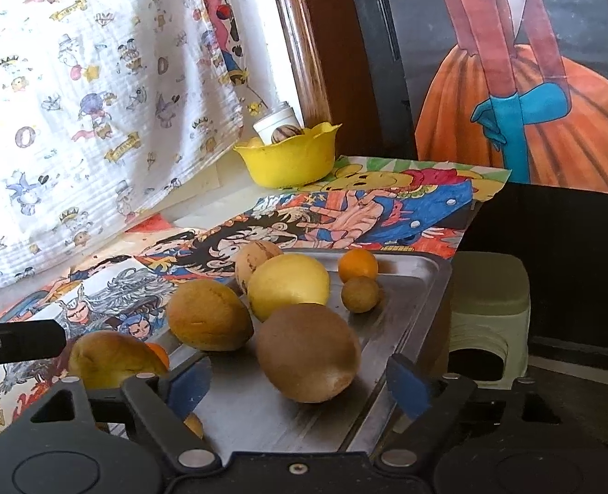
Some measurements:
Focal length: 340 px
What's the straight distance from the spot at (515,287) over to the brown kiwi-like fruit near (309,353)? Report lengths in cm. Approx. 66 cm
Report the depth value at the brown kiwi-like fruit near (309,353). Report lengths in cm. Approx. 17 cm
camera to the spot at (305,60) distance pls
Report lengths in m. Approx. 0.68 m
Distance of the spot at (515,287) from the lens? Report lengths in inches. Approx. 25 in
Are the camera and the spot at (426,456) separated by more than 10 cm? No
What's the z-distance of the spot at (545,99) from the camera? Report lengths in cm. Approx. 59 cm
